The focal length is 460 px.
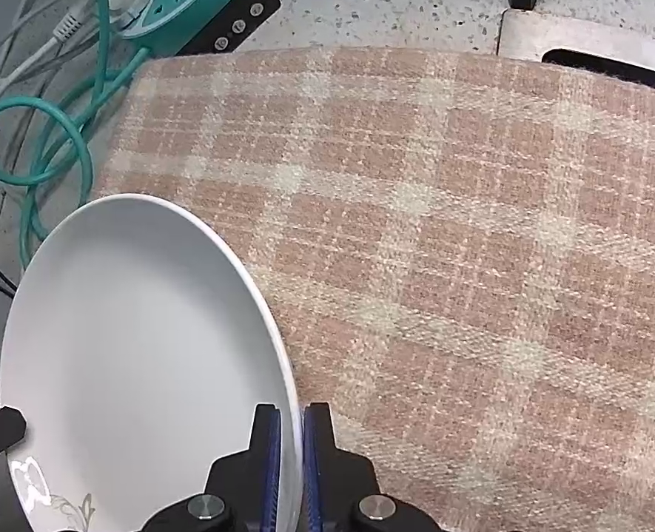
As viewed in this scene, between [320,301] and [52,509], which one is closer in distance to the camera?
[320,301]

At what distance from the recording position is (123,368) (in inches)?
7.23

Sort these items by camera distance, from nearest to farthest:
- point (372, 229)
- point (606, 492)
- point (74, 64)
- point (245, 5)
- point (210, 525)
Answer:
point (210, 525) < point (606, 492) < point (372, 229) < point (245, 5) < point (74, 64)

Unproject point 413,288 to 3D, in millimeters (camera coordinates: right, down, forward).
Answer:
(27, 7, 141)

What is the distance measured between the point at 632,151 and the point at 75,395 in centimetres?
25.4

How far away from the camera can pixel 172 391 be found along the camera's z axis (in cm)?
17.1

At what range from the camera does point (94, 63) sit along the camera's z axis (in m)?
0.308

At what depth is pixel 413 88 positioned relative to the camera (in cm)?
15.4

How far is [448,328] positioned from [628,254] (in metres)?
0.062

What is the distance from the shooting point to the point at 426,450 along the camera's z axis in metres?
0.128

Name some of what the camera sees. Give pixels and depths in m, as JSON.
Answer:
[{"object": "checked cloth", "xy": [548, 303], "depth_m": 0.123}]

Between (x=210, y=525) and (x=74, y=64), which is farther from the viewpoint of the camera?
(x=74, y=64)

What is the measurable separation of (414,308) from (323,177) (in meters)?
0.058

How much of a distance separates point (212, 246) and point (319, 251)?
0.037m

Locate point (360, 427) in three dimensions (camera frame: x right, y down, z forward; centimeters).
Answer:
(1.1, 5.1, 13.9)

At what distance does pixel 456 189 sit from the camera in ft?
0.467

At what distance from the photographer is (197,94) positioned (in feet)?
0.643

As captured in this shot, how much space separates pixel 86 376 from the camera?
0.192 metres
